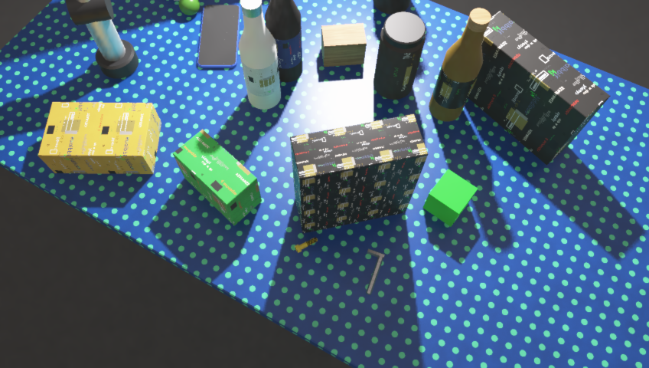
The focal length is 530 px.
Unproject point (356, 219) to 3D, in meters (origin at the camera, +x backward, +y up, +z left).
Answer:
(-0.857, -0.057, -0.051)

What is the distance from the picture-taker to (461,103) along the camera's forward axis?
0.913 meters

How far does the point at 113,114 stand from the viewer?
0.880m

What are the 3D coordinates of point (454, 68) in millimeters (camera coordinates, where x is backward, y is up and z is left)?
(-835, 180, -203)

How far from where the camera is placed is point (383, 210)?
84.7 cm

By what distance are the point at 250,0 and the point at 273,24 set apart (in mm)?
97

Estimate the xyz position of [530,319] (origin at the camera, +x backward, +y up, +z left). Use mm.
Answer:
(-805, -204, -312)

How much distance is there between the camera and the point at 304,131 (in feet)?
3.097

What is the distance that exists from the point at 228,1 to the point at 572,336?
34.05 inches

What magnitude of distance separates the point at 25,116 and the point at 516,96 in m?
0.851

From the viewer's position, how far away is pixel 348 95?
0.979 meters

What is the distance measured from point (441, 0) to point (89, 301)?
1.550 m

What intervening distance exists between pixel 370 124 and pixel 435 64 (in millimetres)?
361

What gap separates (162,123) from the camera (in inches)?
37.26

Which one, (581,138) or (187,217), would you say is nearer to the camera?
(187,217)

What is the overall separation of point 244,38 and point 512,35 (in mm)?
425

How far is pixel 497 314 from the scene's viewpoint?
808 millimetres

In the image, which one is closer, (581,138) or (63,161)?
(63,161)

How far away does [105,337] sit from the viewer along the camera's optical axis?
55.88 inches

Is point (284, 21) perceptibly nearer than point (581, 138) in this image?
Yes

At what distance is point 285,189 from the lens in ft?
2.932
